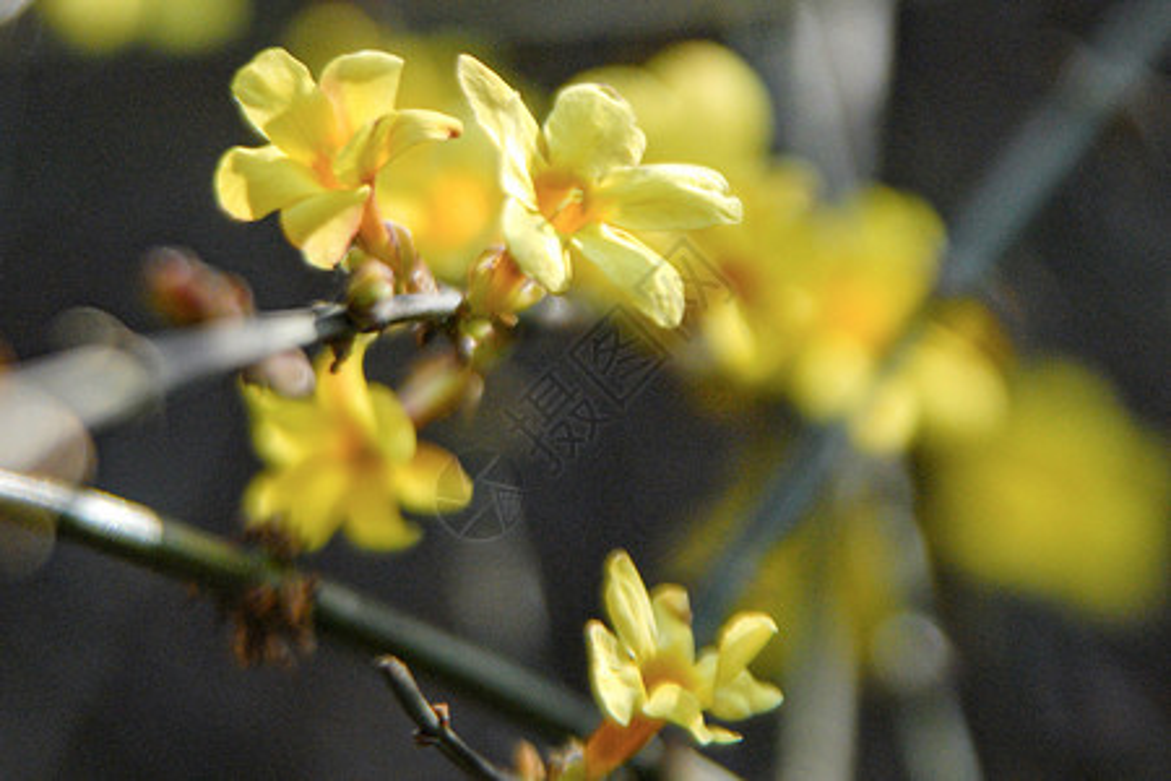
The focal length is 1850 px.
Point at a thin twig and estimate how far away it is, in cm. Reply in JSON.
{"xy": [199, 352], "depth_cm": 17.0}
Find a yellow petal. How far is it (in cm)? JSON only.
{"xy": [503, 126], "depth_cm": 13.5}
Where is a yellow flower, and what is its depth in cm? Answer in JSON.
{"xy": [592, 191], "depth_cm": 14.1}
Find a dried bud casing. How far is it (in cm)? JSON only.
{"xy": [500, 287], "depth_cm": 14.2}
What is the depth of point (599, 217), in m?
0.142
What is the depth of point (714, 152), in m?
0.215
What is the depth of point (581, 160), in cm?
13.9
